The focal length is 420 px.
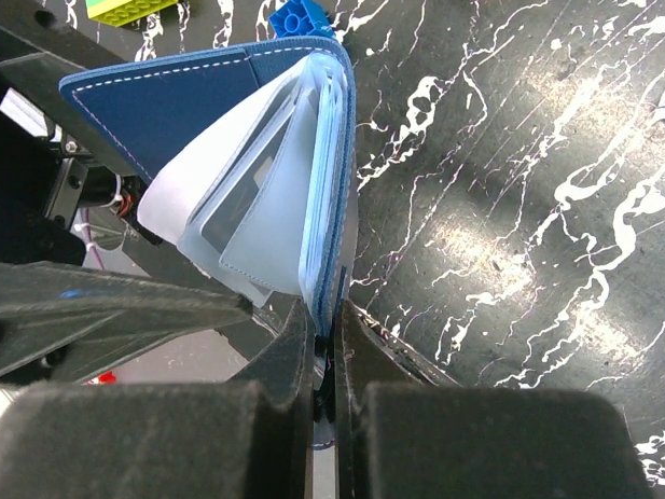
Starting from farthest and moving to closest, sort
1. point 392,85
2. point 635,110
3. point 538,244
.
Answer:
point 392,85, point 538,244, point 635,110

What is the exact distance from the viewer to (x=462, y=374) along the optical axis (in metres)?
0.362

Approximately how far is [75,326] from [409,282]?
281 millimetres

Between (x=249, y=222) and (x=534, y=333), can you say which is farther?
(x=534, y=333)

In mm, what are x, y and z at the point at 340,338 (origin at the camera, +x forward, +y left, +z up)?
(106, -2, -22)

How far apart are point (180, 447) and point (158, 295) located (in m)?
0.098

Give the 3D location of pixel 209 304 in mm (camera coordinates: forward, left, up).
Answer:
(125, 37, -16)

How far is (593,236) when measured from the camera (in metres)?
0.299

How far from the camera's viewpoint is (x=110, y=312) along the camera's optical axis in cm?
12.3

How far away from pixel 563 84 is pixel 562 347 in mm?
193

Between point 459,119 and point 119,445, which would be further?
point 459,119

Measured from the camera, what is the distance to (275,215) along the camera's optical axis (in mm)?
117

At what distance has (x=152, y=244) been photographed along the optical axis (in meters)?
0.502

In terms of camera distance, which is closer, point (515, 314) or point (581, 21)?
point (581, 21)

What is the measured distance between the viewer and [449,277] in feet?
1.151

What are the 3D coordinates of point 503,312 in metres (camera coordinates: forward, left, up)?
(0.337, -0.137, -0.050)

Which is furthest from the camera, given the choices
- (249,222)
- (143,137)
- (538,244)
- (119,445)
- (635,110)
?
(538,244)

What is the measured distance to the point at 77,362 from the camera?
0.146 m

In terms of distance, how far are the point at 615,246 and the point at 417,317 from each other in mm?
158

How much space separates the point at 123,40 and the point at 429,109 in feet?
1.160

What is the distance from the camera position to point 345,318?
0.122 m

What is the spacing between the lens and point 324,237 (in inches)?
4.06

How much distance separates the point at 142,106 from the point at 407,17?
261 millimetres
